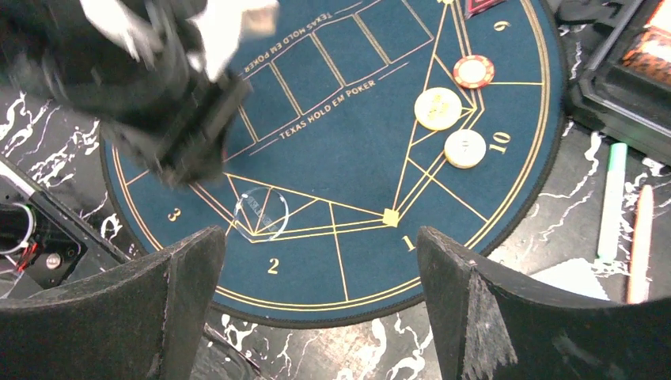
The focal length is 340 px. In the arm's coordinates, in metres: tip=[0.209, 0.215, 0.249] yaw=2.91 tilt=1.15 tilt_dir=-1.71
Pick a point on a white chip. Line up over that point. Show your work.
White chip: pixel (464, 147)
Going straight down, the gripper lands at: (368, 266)
Offset right in the image ≈ 0.107 m
Offset up in the image ≈ 0.120 m
Image right, in the arm's axes = (cos(yaw), sin(yaw)) = (cos(2.91), sin(2.91)) = (-0.973, 0.230)
Image up, in the arm's axes = (-sin(yaw), cos(yaw)) = (-0.230, -0.973)
Move = offset right · image right + offset up · image up = 0.107 · (-0.973, 0.230) + 0.120 · (-0.230, -0.973) = (-0.132, -0.092) m
Goal = tip + move = (0.209, 0.215) + (-0.132, -0.092) = (0.077, 0.123) m
Length of the move = √((-0.132)² + (-0.092)²) = 0.161 m
Lined up already (within 0.02 m)? 0.161 ≥ 0.02, so no
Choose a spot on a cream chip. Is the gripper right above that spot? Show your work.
Cream chip: pixel (437, 108)
Going straight down, the gripper lands at: (368, 266)
Offset right in the image ≈ 0.084 m
Offset up in the image ≈ 0.172 m
Image right, in the arm's axes = (cos(yaw), sin(yaw)) = (cos(2.91), sin(2.91)) = (-0.973, 0.230)
Image up, in the arm's axes = (-sin(yaw), cos(yaw)) = (-0.230, -0.973)
Move = offset right · image right + offset up · image up = 0.084 · (-0.973, 0.230) + 0.172 · (-0.230, -0.973) = (-0.121, -0.148) m
Goal = tip + move = (0.209, 0.215) + (-0.121, -0.148) = (0.088, 0.067) m
Length of the move = √((-0.121)² + (-0.148)²) = 0.191 m
Lined up (within 0.02 m)? 0.191 ≥ 0.02, so no
